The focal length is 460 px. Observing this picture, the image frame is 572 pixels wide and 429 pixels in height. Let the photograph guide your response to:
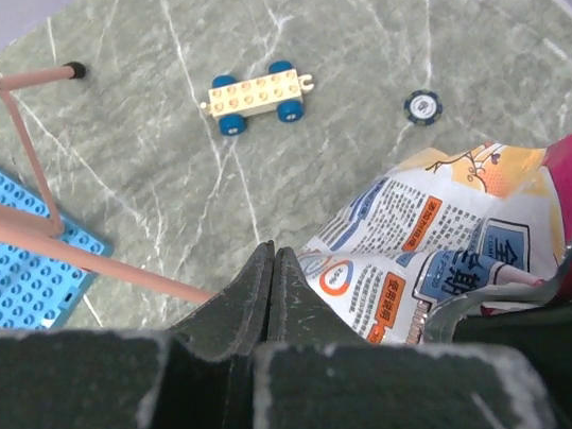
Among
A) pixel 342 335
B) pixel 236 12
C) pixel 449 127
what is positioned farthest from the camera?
pixel 236 12

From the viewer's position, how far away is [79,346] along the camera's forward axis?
0.114 feet

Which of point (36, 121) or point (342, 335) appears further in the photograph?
point (36, 121)

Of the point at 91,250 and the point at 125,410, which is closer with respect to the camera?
the point at 125,410

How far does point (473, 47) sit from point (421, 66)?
0.06 meters

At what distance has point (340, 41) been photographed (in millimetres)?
508

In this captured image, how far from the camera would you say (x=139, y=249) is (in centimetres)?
49.1

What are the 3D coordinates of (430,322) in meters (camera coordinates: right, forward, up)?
(0.070, 0.221, -0.052)

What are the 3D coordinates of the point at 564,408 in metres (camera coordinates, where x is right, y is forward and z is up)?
(0.096, 0.156, -0.067)

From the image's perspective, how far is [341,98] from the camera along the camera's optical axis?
1.620 feet

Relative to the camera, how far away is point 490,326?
7.36 inches

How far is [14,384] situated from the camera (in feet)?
0.11

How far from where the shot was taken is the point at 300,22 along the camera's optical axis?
0.52 meters

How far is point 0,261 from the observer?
1.599 ft

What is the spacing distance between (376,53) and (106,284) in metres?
0.38

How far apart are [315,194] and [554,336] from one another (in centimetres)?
33.0

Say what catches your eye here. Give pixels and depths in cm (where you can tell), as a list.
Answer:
- small round disc (422, 106): 47.7 cm
- brick car (257, 101): 47.6 cm
- bag (474, 221)

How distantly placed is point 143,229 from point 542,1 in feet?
1.64
